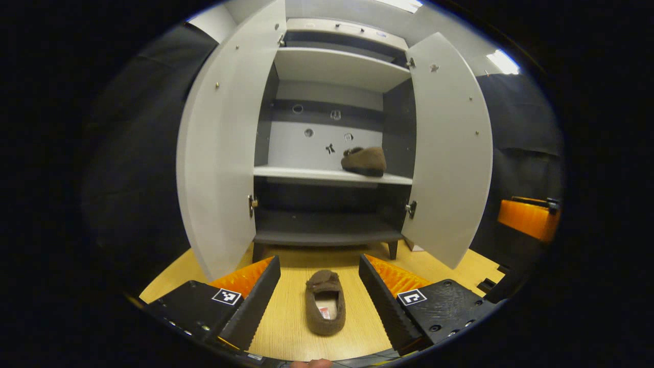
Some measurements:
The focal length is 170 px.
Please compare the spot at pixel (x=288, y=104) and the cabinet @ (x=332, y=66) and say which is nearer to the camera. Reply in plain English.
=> Should be the cabinet @ (x=332, y=66).
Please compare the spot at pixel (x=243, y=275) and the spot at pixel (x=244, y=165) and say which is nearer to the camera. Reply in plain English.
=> Should be the spot at pixel (x=243, y=275).
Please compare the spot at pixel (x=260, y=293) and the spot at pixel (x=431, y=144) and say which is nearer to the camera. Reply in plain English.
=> Should be the spot at pixel (x=260, y=293).
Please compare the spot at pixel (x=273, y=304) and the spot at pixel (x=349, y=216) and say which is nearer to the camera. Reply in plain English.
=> Should be the spot at pixel (x=273, y=304).
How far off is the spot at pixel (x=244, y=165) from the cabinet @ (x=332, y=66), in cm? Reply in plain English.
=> About 52.6 cm, straight-line.
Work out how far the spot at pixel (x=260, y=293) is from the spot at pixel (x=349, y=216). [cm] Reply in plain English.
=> It's about 56.5 cm.
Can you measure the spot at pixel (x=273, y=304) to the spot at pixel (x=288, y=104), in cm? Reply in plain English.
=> Estimated: 79.5 cm.
